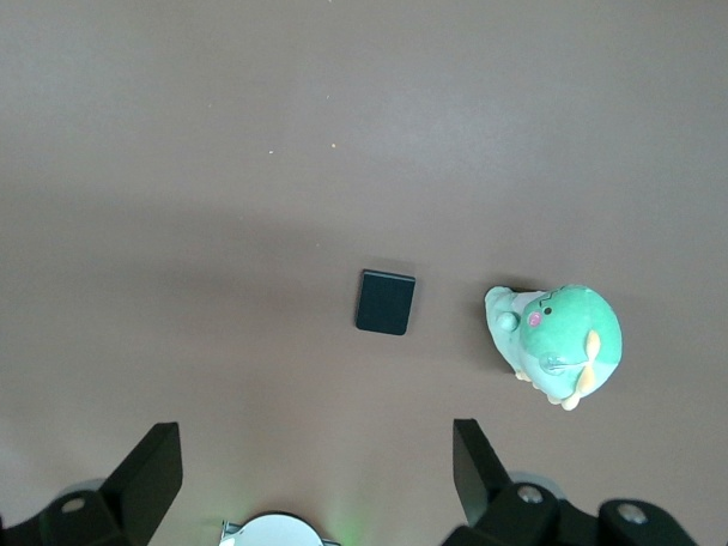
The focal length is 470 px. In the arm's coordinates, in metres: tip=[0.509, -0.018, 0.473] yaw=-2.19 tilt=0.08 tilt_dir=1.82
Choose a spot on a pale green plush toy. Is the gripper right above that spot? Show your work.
Pale green plush toy: at (558, 337)
Going straight down, the gripper lands at: (355, 241)
Error right in the image ≈ 0.214 m
Error up in the image ≈ -0.076 m
Image right, in the arm's axes = (cos(yaw), sin(yaw)) = (cos(-2.19), sin(-2.19)) = (-0.580, -0.814)
Image up, in the arm's axes = (-sin(yaw), cos(yaw)) = (0.814, -0.580)
Move = error right · image right + error up · image up = 0.214 · (-0.580, -0.814) + (-0.076) · (0.814, -0.580) = (-0.186, -0.130) m
New position = tip + move = (0.509, -0.018) + (-0.186, -0.130) = (0.323, -0.148) m
Distance to move = √((-0.186)² + (-0.130)²) = 0.227 m
Lined up (within 0.02 m)? 0.227 ≥ 0.02, so no
